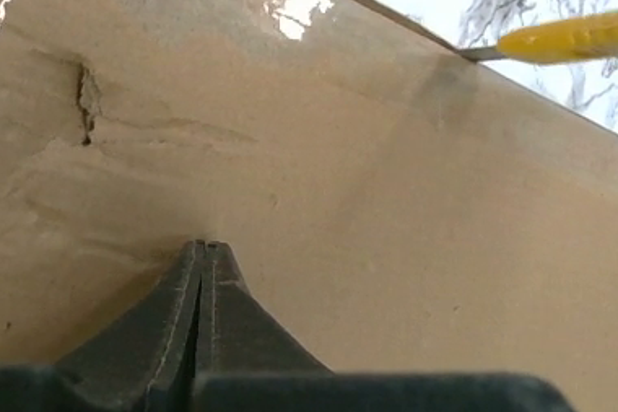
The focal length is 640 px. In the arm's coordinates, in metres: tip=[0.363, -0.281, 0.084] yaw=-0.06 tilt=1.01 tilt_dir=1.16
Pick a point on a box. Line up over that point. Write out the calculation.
Box: at (160, 83)
Where the gripper would land: (193, 255)
Error right in the image ≈ -0.009 m
Error up in the image ≈ 0.041 m
Image right, in the arm's axes = (cos(yaw), sin(yaw)) = (cos(-0.06), sin(-0.06)) = (0.998, -0.060)
Image up, in the arm's axes = (-sin(yaw), cos(yaw)) = (0.060, 0.998)
Move = error right × image right + error up × image up = -0.009 × (0.998, -0.060) + 0.041 × (0.060, 0.998) = (-0.007, 0.041) m
New position = tip + move = (0.363, -0.281) + (-0.007, 0.041) = (0.356, -0.240) m
Length of the move = √((-0.007)² + 0.041²) = 0.042 m
Already lined up (within 0.02 m)? 0.042 ≥ 0.02, so no
